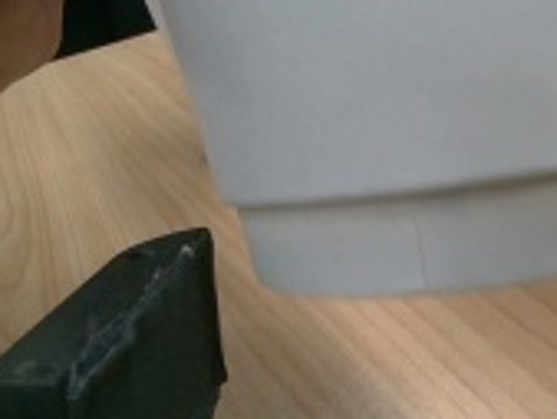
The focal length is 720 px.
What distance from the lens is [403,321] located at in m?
0.210

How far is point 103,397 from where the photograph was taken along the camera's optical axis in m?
0.070

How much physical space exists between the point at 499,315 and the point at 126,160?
192 millimetres

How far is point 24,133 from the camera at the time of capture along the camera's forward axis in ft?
1.248

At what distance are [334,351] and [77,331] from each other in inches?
5.55

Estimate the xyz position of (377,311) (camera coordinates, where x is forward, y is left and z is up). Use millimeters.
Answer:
(216, -30, -31)

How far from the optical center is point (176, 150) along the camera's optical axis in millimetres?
334

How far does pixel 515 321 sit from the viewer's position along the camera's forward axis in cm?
19.8

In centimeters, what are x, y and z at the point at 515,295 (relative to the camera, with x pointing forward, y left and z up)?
(20.8, -7.1, -2.6)

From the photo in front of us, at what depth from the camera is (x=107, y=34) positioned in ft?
3.942

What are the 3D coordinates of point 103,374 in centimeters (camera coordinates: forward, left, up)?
(7.0, 1.5, -1.5)

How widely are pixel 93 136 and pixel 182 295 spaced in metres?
0.289

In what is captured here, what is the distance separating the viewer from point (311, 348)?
21.1cm

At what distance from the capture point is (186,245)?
0.091 m

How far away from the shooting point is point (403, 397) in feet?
0.613

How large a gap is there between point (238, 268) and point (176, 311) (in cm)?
16.6
